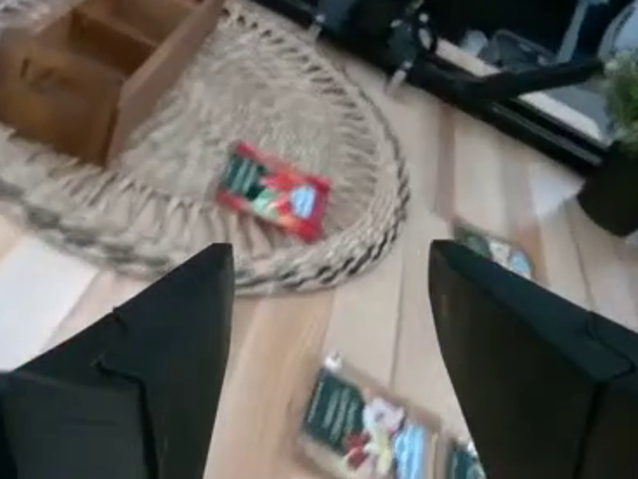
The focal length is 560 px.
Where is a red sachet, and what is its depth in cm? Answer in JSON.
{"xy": [267, 190], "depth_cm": 39.1}
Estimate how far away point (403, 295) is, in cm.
38.4
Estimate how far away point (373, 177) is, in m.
0.46
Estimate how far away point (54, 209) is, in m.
0.32
